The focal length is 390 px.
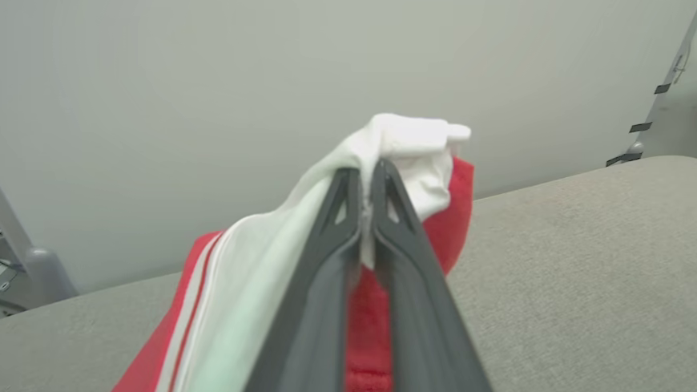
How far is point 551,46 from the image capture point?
2.092 ft

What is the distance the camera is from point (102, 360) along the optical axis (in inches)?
13.45

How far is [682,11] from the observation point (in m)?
0.673

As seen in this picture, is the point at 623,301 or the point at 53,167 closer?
the point at 623,301

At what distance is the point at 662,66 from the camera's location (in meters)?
0.750

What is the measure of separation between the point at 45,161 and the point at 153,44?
0.224 meters

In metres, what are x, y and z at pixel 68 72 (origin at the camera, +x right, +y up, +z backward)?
(-0.337, 0.148, -0.450)

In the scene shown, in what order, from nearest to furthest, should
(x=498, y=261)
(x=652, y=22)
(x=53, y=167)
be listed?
1. (x=498, y=261)
2. (x=53, y=167)
3. (x=652, y=22)

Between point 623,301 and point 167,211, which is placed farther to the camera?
point 167,211

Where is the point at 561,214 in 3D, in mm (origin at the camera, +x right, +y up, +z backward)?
(271, -23, -500)

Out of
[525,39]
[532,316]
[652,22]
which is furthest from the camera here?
[652,22]

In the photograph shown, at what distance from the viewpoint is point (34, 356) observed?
34.9cm

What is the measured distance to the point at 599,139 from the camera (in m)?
0.834

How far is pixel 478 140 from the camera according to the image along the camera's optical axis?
718mm

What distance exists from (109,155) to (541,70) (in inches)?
27.67

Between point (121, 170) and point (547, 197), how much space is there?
0.596 meters

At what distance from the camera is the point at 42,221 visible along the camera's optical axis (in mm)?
569

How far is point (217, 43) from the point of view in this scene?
478mm

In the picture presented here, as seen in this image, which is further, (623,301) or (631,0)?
(631,0)

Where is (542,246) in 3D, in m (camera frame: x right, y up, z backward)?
(0.219, -0.056, -0.448)

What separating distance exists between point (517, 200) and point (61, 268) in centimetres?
70.3

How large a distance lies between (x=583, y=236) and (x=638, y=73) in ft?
1.658

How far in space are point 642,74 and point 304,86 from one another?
688mm
